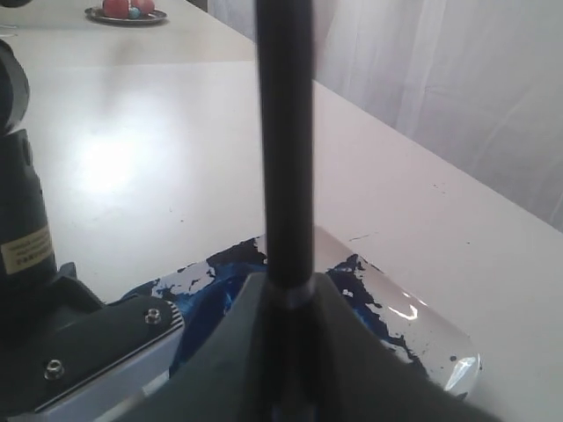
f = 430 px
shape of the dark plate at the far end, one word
round
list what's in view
Black gripper parts, a shiny white item with blue and black markings, a white surface, and a dark plate with red things on it.
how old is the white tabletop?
can't tell from a photo
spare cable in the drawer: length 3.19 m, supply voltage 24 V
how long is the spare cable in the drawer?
The spare cable is 3.19 m long.
I want to know how far the paint-smeared white dish seen at <423, 321> is from the camera. In inches, please. No need to be exact.
16 in
